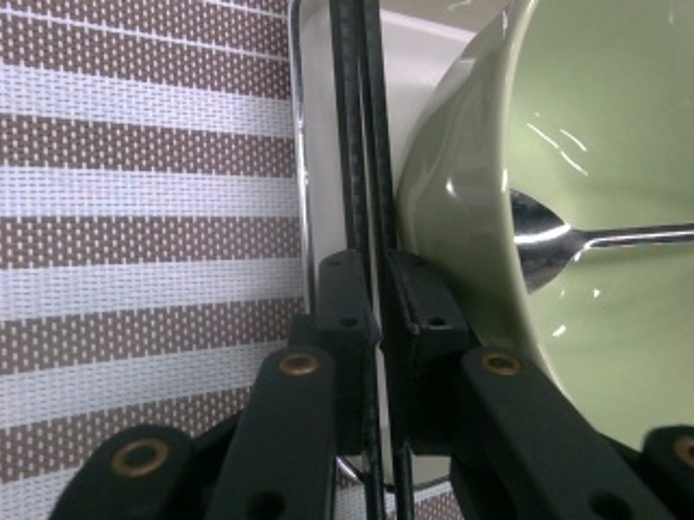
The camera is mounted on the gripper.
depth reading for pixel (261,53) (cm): 13.0
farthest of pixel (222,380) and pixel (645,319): pixel (645,319)
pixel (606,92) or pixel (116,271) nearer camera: pixel (116,271)
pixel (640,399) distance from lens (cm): 13.5
